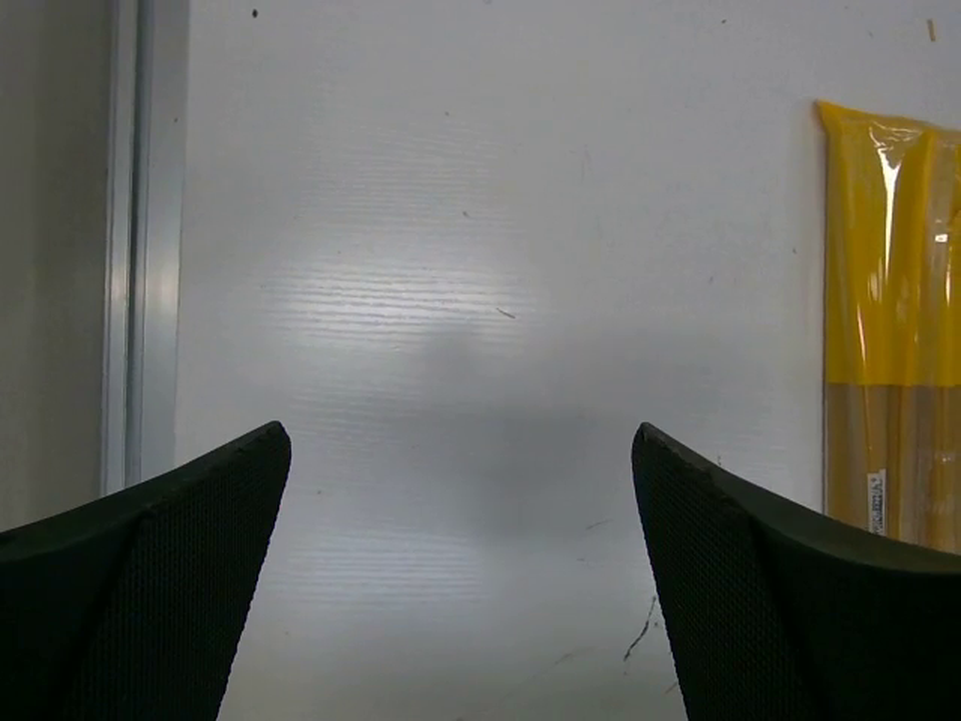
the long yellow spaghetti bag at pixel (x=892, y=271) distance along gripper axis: 6.2 in
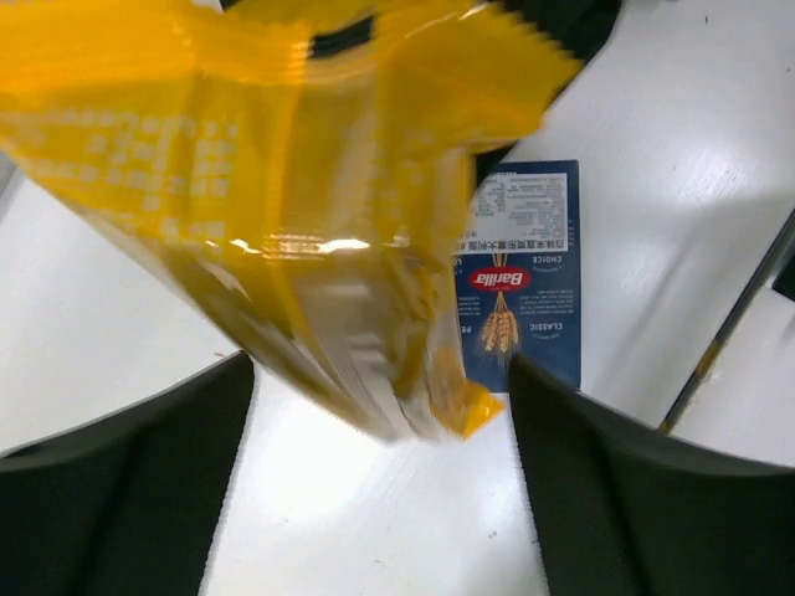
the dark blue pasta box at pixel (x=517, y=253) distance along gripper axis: 8.3 in
